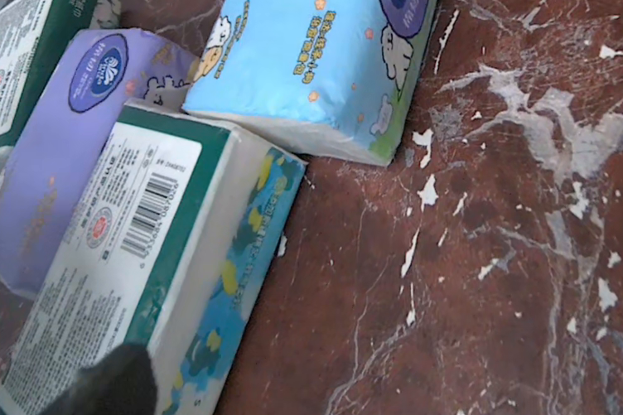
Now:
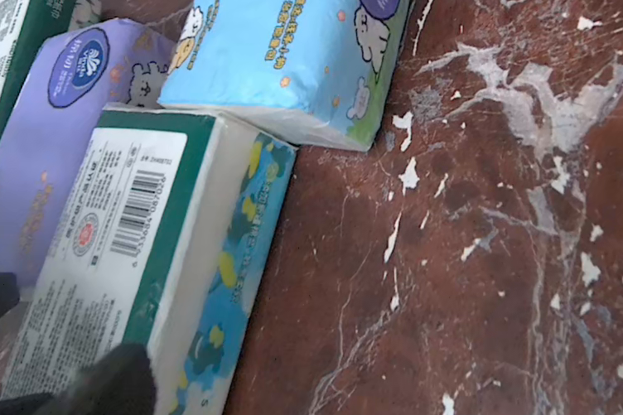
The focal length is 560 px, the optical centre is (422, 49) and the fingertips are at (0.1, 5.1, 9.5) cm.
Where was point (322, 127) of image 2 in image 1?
[346, 142]
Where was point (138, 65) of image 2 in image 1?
[154, 79]
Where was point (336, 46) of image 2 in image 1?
[363, 63]
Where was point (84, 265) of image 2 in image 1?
[95, 257]
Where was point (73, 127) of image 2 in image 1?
[89, 133]
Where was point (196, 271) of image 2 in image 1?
[200, 277]
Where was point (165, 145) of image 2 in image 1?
[180, 151]
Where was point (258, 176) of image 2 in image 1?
[267, 188]
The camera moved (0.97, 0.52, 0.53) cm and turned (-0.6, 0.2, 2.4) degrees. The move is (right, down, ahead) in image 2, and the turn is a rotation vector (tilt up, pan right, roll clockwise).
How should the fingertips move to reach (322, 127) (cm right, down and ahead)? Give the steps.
In image 1: (346, 142)
Lens distortion: small
With the camera's turn undone = (346, 142) rotated by (0.6, -0.2, -2.4) degrees = (348, 139)
Disparity in x = 348 − 322 = 26 px
Pixels from centre = 348 − 422 = -74 px
Depth = (focal length × move right − pixels from centre × move ahead) / disparity = (560 × 0.97 − (-74) × 0.53) / 26 = (543.2 − (-39.22)) / 26 = 582.42 / 26 = 22.4 cm
Right of the camera ≈ -4.0 cm
Down from the camera ≈ 2.9 cm
Offset = (right, down, depth) − fingertips = (-4.0, 2.9, 22.4) − (0.1, 5.1, 9.5) = (-4.1, -2.2, 12.9) cm
Would closing now pinch that exact spot? no
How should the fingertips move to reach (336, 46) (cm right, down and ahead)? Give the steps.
In image 1: (363, 63)
Lens distortion: small
With the camera's turn undone = (363, 63) rotated by (0.6, -0.2, -2.4) degrees = (362, 60)
Disparity in x = 362 − 336 = 26 px
Pixels from centre = 362 − 422 = -60 px
Depth = (focal length × move right − pixels from centre × move ahead) / disparity = (560 × 0.97 − (-60) × 0.53) / 26 = (543.2 − (-31.8)) / 26 = 575 / 26 = 22.1 cm
Right of the camera = (x − centre x) × depth / focal length = (336 − 422) × 22.1 / 560 = -3.4 cm
Down from the camera = (y − centre y) × depth / focal length = (46 − 49) × 22.1 / 560 = -0.1 cm
Offset = (right, down, depth) − fingertips = (-3.4, -0.1, 22.1) − (0.1, 5.1, 9.5) = (-3.5, -5.2, 12.6) cm
Would closing now pinch that exact spot? no
